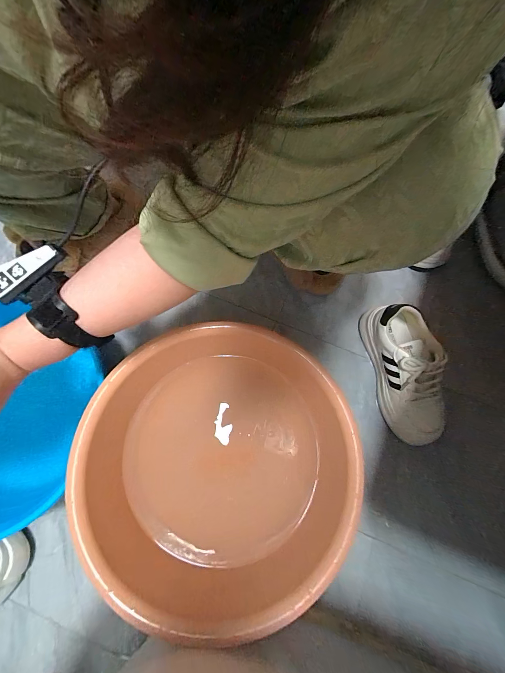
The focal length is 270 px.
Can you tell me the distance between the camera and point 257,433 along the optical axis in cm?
54.9

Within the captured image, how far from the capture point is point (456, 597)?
46.4cm

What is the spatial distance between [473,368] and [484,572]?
1.236 ft

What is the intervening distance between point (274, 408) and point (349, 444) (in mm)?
179

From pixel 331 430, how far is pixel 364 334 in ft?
0.75

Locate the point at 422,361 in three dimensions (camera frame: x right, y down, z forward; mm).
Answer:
(283, 42, 449)

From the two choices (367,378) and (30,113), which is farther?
(367,378)

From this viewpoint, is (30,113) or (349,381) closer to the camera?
(30,113)

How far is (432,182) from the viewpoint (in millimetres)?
186

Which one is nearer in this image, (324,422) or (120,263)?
(120,263)

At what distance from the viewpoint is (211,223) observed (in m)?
0.21

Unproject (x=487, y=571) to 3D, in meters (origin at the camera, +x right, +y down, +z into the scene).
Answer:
(0.393, 0.393, 0.452)

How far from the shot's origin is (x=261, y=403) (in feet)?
1.80

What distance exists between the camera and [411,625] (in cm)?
44.7

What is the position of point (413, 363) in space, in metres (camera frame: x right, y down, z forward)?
(0.267, 0.045, 0.450)

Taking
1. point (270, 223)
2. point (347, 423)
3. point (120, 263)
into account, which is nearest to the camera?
point (270, 223)

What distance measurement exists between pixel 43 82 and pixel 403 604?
78.5 cm

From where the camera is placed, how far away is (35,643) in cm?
42.0

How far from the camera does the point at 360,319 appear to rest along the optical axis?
1.862ft

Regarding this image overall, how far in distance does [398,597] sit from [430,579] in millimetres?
66

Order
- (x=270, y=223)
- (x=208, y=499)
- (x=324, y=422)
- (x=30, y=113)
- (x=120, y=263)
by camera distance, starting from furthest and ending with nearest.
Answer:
1. (x=208, y=499)
2. (x=324, y=422)
3. (x=30, y=113)
4. (x=120, y=263)
5. (x=270, y=223)

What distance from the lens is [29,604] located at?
429mm

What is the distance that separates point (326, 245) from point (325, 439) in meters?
0.30
